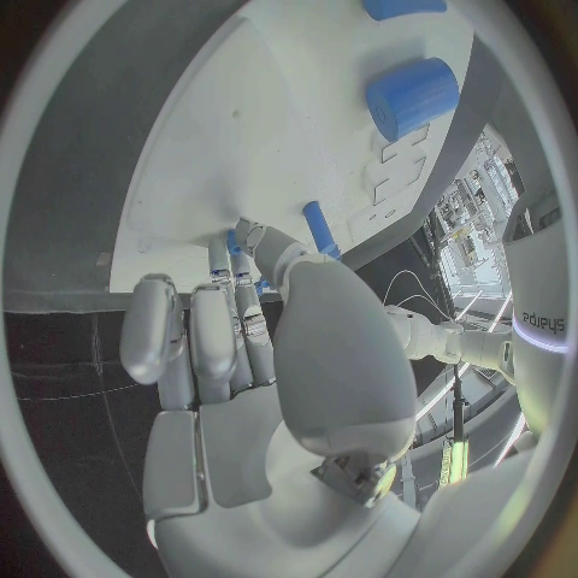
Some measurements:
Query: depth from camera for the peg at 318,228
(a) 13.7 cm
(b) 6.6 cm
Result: a
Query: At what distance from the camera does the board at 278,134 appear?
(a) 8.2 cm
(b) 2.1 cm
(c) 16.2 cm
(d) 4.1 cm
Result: a
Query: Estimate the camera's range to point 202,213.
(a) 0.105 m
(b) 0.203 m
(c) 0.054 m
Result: a
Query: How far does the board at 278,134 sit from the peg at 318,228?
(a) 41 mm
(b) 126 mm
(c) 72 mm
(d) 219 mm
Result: c
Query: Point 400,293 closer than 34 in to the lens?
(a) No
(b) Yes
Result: b
